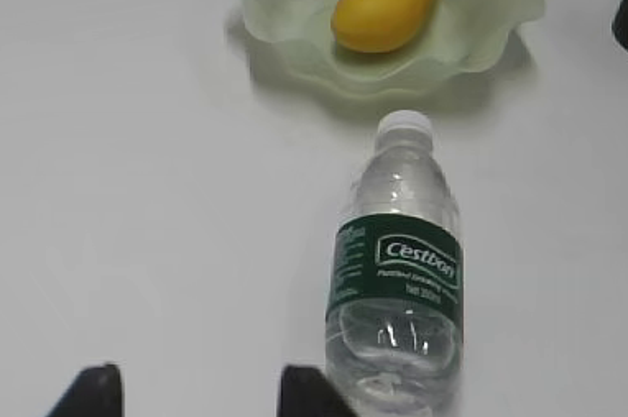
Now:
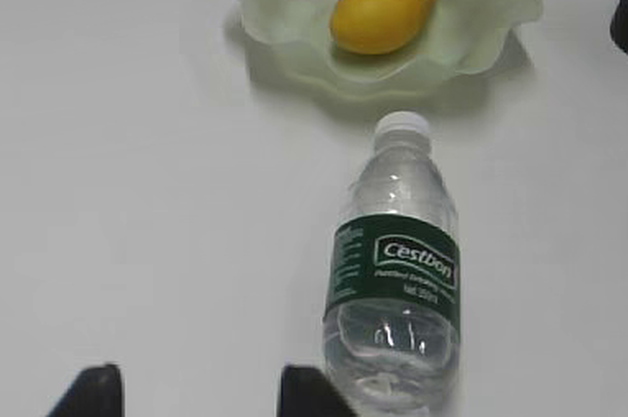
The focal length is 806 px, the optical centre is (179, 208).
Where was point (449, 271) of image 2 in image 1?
[452, 271]
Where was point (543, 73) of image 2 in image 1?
[545, 71]
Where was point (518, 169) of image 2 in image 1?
[520, 169]
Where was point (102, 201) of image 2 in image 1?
[103, 200]
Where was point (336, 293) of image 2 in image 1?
[338, 293]
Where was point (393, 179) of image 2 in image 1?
[396, 179]
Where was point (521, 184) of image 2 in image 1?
[524, 183]
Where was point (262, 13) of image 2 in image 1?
[263, 12]
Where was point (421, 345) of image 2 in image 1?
[424, 345]
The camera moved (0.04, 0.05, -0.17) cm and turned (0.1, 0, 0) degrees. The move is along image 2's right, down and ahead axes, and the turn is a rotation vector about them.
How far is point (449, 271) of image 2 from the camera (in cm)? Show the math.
Same point in image 1: (452, 271)
Lens distortion: small
With the camera's turn undone = (452, 271) rotated by (-0.1, 0, 0) degrees = (452, 272)
Disparity in x = 452 - 449 = 3 px, too small to triangulate
Depth by eye ≈ 36.4 cm
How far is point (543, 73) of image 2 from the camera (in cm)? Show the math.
Same point in image 1: (545, 71)
Lens distortion: small
With the camera's turn undone = (545, 71) rotated by (-0.1, 0, 0) degrees = (545, 72)
Disparity in x = 545 - 543 = 2 px, too small to triangulate
Depth by eye ≈ 55.6 cm
